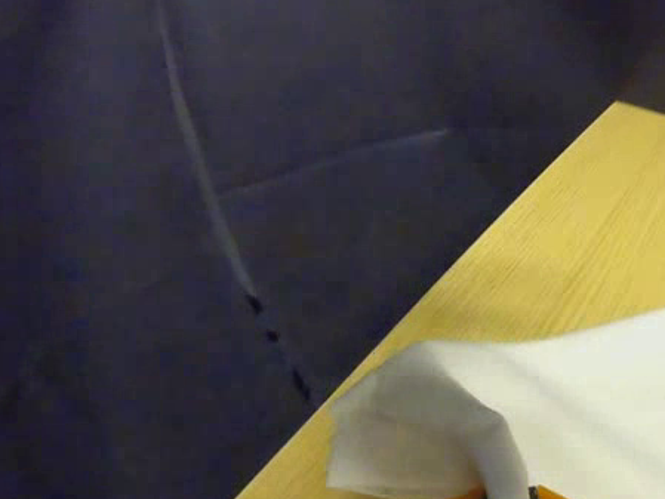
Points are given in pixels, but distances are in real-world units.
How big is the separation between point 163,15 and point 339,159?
28.2 centimetres

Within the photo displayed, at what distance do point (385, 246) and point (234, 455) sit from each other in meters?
0.479

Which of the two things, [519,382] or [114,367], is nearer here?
[519,382]

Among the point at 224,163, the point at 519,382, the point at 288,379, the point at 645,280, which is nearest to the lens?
the point at 519,382

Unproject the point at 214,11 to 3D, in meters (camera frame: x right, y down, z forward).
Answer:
(-0.144, -0.264, 0.418)

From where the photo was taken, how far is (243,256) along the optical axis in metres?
0.600

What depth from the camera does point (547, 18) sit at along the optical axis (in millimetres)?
381

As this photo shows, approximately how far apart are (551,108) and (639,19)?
159 millimetres

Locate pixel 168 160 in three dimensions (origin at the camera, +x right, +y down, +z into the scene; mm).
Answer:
(-192, -110, 507)

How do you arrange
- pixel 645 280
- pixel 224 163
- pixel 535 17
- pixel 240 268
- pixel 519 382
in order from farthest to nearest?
pixel 240 268, pixel 224 163, pixel 535 17, pixel 645 280, pixel 519 382

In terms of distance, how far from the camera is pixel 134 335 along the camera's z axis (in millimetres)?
570

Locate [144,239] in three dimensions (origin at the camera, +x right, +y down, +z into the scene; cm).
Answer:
(-22.7, -1.7, 53.3)

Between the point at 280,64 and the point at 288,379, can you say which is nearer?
the point at 280,64

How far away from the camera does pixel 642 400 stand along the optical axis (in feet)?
0.545

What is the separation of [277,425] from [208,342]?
0.243 meters

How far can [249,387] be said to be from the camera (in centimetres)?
70.2

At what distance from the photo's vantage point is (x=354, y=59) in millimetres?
470

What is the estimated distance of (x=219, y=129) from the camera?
501 mm

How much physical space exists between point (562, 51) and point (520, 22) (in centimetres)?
5.4

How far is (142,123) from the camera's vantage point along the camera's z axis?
1.553 ft

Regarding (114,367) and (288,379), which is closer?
(114,367)

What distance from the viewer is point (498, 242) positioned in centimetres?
28.7

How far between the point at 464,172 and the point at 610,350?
420 millimetres
